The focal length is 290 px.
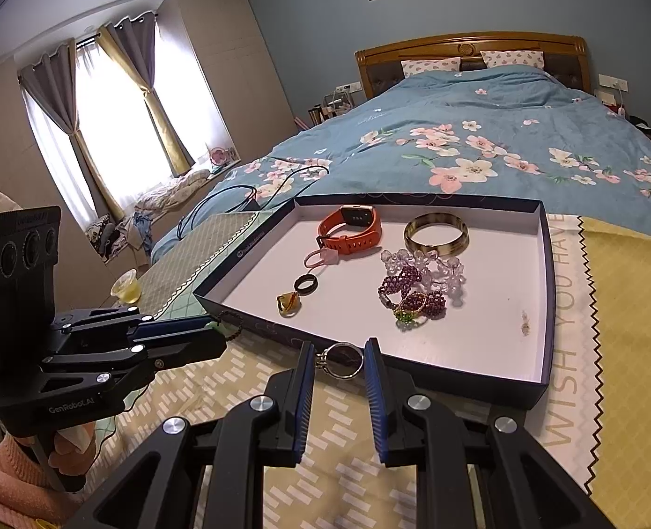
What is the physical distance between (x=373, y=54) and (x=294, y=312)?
2400 mm

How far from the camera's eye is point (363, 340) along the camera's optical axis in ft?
0.651

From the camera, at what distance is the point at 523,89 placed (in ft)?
3.495

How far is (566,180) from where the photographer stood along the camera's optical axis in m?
0.403

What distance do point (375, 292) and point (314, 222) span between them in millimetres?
162

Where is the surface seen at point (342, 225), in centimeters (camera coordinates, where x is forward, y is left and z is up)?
(33.3, -2.0, 4.5)

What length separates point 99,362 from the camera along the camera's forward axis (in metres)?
0.101

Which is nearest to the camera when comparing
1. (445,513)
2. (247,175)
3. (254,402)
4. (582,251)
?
(445,513)

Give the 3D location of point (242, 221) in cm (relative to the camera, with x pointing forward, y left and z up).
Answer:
(45.6, 13.6, 7.2)

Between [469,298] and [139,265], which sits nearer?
[469,298]

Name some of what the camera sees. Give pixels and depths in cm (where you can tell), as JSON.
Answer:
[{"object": "silver ring", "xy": [343, 360]}, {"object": "tray", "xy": [544, 283], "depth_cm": 16.5}, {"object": "small cup", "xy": [126, 285], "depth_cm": 36.3}]

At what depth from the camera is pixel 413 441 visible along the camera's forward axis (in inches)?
2.55

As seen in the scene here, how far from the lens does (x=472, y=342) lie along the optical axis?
165 mm

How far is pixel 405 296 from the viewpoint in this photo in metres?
0.208

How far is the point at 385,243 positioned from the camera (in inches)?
10.97

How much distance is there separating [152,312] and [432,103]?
3.958 feet

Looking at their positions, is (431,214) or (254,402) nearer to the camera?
(254,402)

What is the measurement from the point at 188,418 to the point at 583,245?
371 mm
